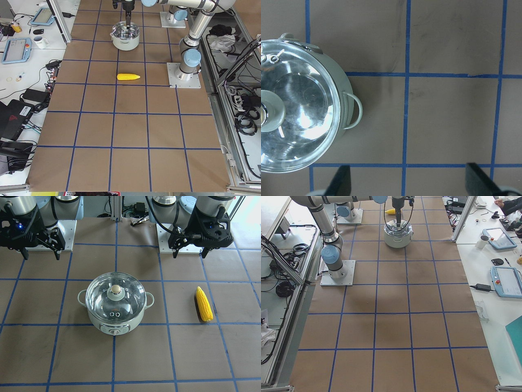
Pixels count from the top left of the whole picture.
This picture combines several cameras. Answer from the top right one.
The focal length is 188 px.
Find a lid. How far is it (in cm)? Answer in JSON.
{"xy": [301, 106], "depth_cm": 40.6}
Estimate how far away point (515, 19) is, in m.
0.461
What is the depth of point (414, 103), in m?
0.480
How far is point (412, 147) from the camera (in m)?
0.494
